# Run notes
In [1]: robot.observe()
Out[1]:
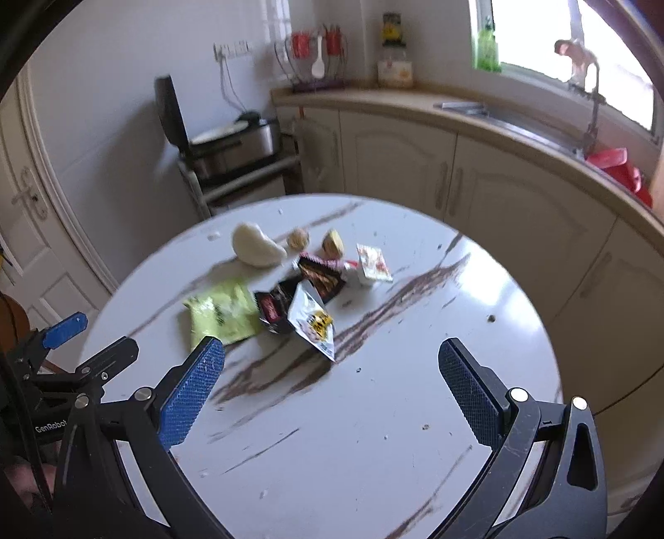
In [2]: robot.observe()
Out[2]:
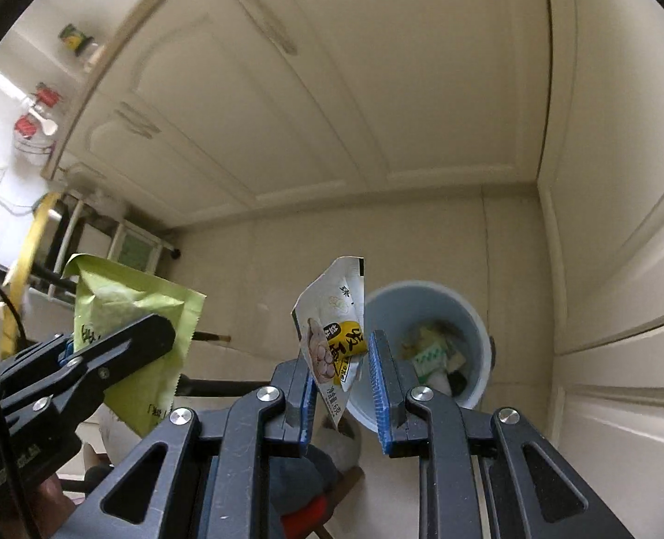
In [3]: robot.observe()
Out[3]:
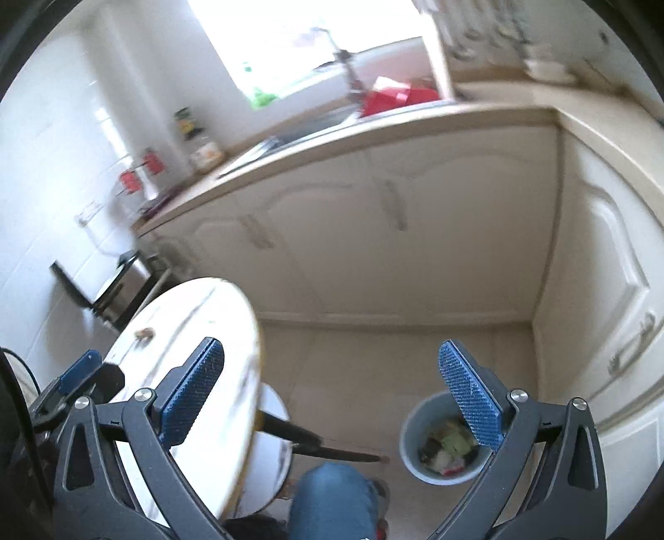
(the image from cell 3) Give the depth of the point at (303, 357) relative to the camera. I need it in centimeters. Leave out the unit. 112.4
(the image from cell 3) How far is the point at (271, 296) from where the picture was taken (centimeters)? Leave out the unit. 106.9
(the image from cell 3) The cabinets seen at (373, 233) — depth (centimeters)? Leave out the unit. 64.9
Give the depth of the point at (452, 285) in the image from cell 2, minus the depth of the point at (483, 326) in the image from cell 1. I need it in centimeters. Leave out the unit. 46.5
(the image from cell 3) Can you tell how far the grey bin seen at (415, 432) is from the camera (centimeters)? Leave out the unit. 57.1
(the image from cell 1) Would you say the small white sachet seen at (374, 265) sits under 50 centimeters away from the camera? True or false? true
